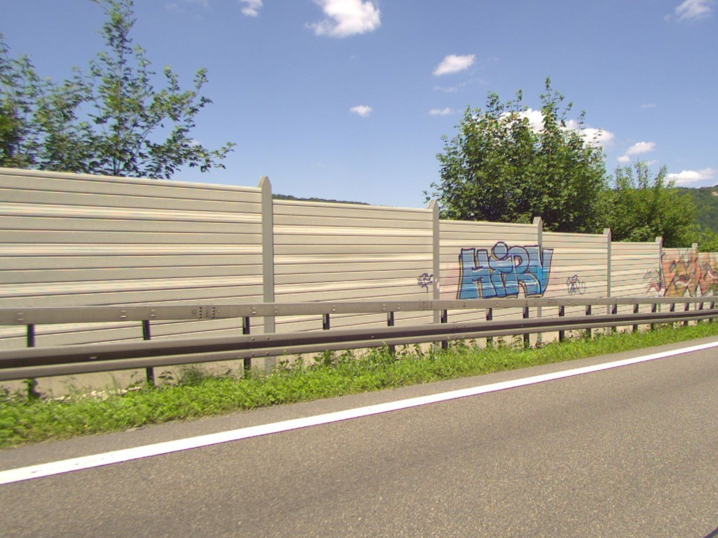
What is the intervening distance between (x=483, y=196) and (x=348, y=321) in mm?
9787

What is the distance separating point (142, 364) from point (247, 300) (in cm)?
170

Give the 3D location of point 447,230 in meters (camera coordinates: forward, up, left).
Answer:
(11.72, 0.83, -1.99)

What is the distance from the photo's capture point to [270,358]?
26.4ft

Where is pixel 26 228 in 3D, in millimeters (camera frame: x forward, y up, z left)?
(7246, 502, 4277)

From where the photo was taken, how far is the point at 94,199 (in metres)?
7.70

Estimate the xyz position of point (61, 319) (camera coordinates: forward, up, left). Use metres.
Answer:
(6.23, -0.55, 3.32)

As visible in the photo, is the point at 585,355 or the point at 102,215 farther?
the point at 585,355

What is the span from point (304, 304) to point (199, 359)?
1758 mm

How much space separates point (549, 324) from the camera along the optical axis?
1140 cm

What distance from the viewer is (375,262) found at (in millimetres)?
10526

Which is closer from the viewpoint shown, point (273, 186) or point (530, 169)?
point (273, 186)

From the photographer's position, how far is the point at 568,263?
14.8 meters

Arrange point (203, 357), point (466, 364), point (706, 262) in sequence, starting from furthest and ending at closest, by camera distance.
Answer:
point (706, 262)
point (466, 364)
point (203, 357)

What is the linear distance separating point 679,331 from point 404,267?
30.1 feet

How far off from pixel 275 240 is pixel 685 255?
1809 cm

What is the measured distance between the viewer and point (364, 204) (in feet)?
34.1

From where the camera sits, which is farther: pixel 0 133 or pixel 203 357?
pixel 0 133

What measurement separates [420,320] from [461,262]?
1.75 metres

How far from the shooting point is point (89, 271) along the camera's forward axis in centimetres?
767

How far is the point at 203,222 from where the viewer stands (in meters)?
8.56

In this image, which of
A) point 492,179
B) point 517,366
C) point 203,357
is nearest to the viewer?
point 203,357

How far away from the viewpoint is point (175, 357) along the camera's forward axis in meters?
6.72
